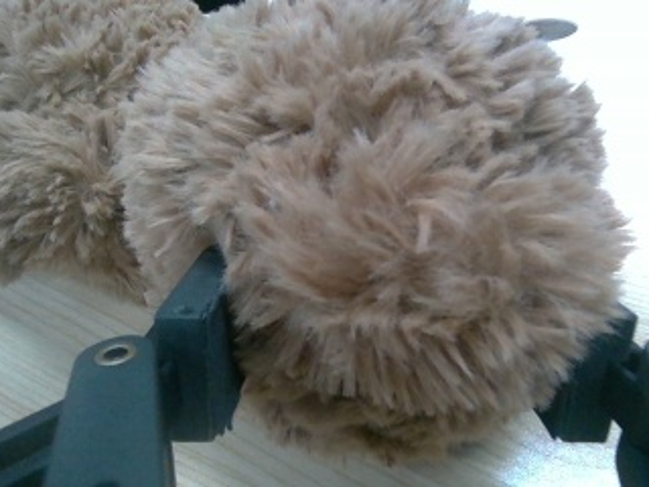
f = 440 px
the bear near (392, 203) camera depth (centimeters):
6.4
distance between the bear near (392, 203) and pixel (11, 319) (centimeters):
22.0
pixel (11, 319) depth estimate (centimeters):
21.1
